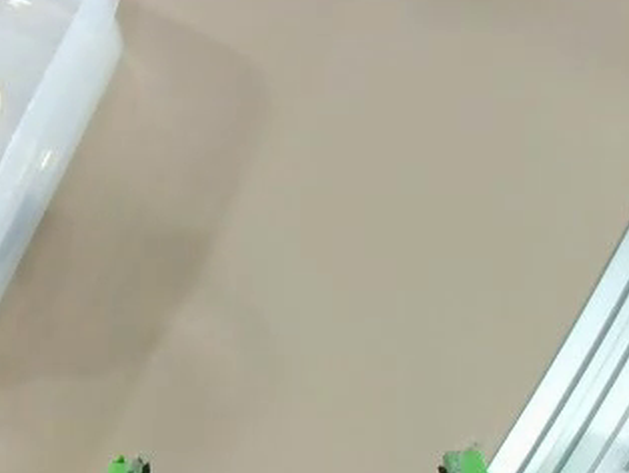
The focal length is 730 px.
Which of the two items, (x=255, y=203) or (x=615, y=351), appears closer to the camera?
(x=255, y=203)

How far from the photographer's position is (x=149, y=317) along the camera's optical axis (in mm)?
462

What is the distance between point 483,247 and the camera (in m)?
0.466

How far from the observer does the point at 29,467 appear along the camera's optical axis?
0.453m

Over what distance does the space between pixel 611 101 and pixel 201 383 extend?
0.339 metres

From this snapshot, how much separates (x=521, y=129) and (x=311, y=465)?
0.861ft

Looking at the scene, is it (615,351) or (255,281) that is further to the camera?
(615,351)

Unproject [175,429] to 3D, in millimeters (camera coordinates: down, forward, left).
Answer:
(125, 455, 91)

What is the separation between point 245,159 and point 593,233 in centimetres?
23.7

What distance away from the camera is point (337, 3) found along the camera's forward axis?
1.580 ft

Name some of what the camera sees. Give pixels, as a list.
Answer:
- clear plastic bin [43, 111]

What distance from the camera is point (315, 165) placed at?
1.546 feet

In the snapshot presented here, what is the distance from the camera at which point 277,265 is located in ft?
1.526

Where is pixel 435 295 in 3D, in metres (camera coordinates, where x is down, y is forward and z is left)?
(0.037, 0.463, -0.078)

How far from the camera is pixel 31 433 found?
0.455 metres

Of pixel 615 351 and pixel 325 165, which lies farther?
pixel 615 351

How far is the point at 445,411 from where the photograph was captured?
0.456 m

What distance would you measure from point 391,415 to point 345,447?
1.43 inches
